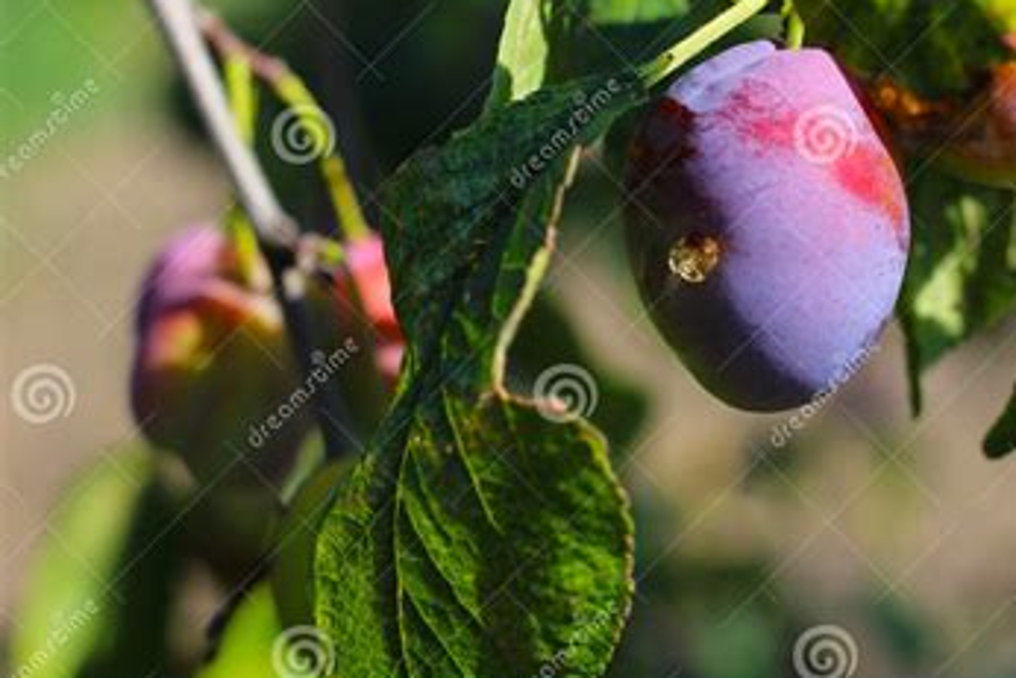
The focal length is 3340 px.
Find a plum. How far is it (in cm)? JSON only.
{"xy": [764, 224], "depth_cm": 40.0}
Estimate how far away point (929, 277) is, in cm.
47.3
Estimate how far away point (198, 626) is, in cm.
52.3
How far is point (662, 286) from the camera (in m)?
0.404
